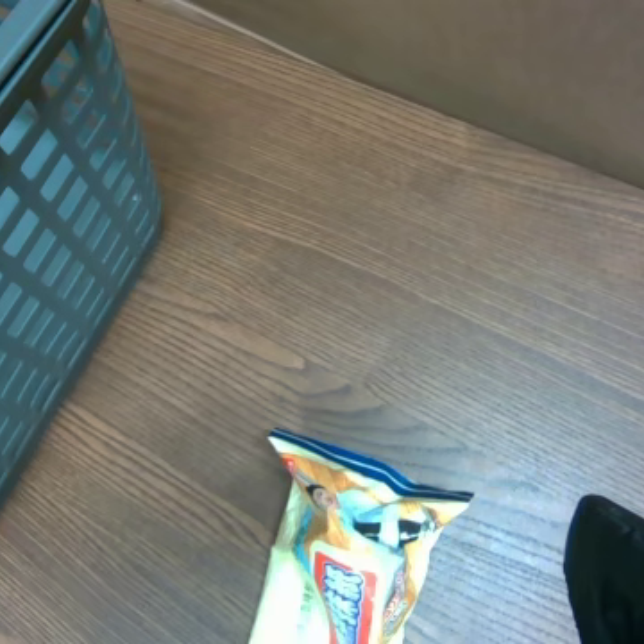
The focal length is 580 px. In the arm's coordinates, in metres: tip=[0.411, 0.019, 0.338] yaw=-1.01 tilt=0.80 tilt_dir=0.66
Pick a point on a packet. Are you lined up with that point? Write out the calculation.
Packet: at (364, 519)
Where the gripper would land, going straight down: (298, 529)
Gap right in the image ~ 0.041 m
Gap up in the image ~ 0.006 m
Image right, in the arm's axes = (cos(yaw), sin(yaw)) = (cos(-1.01), sin(-1.01)) = (0.532, -0.847)
Image up, in the arm's axes = (-sin(yaw), cos(yaw)) = (0.847, 0.532)
Move = gap right * image right + gap up * image up = 0.041 * (0.532, -0.847) + 0.006 * (0.847, 0.532) = (0.027, -0.032) m
New position = tip + move = (0.411, 0.019) + (0.027, -0.032) = (0.438, -0.013) m
Distance to move = sqrt(0.027**2 + (-0.032)**2) = 0.042 m
Lined up (within 0.02 m)? 0.042 >= 0.02, so no
